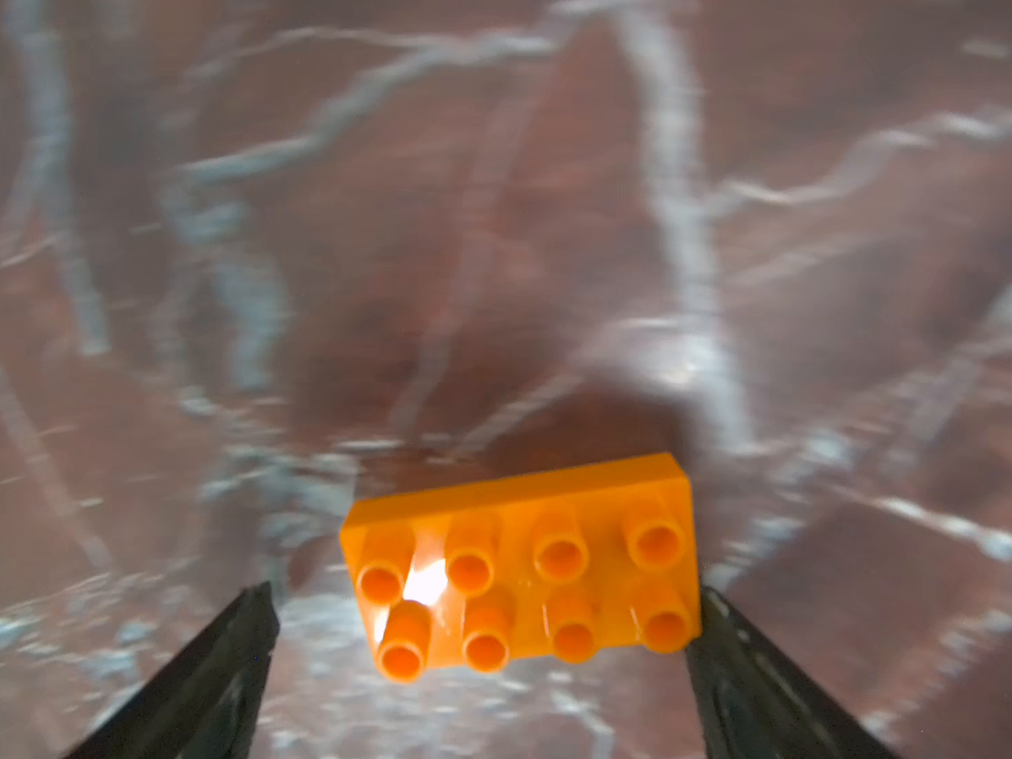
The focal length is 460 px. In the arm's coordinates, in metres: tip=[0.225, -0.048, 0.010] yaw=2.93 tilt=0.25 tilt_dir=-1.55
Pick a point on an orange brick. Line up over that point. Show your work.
Orange brick: at (541, 564)
Going straight down, the gripper lands at: (476, 610)
Gap right in the picture ≈ 0.011 m
Gap up in the picture ≈ 0.019 m
Picture right, in the arm's axes = (cos(yaw), sin(yaw)) = (cos(2.93), sin(2.93)) = (-0.978, 0.210)
Picture up, in the arm's axes = (-sin(yaw), cos(yaw)) = (-0.210, -0.978)
Move = gap right * picture right + gap up * picture up = 0.011 * (-0.978, 0.210) + 0.019 * (-0.210, -0.978) = (-0.015, -0.016) m
Target = tip + move = (0.225, -0.048) + (-0.015, -0.016) = (0.210, -0.064) m
Distance to move = sqrt((-0.015)^2 + (-0.016)^2) = 0.022 m
Lined up before the move (within 0.02 m)? 0.022 >= 0.02, so no
